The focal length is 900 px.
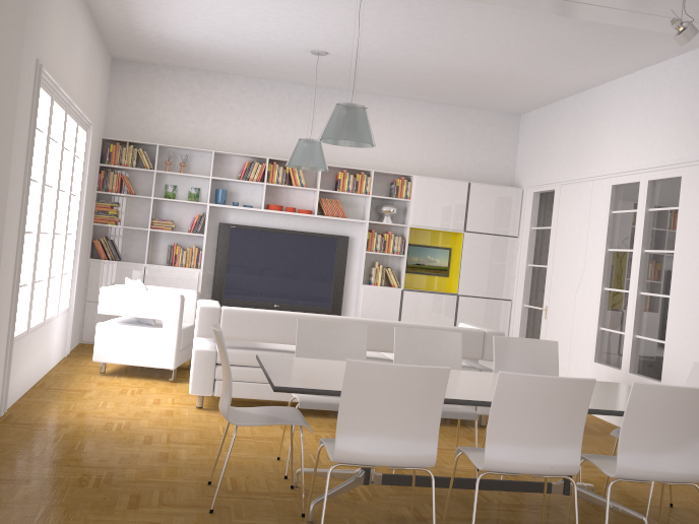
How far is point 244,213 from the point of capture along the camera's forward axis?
1144 centimetres

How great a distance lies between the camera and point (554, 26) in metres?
7.65

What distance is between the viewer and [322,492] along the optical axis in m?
5.23

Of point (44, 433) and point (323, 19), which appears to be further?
point (323, 19)

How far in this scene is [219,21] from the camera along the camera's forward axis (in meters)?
8.74

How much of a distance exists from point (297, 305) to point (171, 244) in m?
1.75

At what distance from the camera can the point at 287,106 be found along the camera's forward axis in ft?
38.0

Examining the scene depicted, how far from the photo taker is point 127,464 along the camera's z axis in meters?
5.42

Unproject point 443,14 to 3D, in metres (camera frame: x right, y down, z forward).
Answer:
(0.80, -2.11, 7.65)

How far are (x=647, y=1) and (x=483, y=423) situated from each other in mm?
3725

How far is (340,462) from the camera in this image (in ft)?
13.3

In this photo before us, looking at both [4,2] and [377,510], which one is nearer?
[4,2]

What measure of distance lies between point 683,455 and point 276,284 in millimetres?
7625

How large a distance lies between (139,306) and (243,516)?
4.31 meters

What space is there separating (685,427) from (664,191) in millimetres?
4441

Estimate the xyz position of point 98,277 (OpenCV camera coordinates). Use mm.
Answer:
(-3008, 187, 10871)

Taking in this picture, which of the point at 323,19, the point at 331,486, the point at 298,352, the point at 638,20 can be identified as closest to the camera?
the point at 331,486

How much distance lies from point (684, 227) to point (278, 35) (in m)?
4.32

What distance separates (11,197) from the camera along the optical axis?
602cm

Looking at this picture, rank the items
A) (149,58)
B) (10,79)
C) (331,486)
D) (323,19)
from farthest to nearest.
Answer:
1. (149,58)
2. (323,19)
3. (331,486)
4. (10,79)

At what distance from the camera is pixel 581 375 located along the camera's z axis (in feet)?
31.2

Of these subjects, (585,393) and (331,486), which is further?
(331,486)

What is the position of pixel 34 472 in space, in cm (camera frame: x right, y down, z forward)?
(-175, 117, 505)
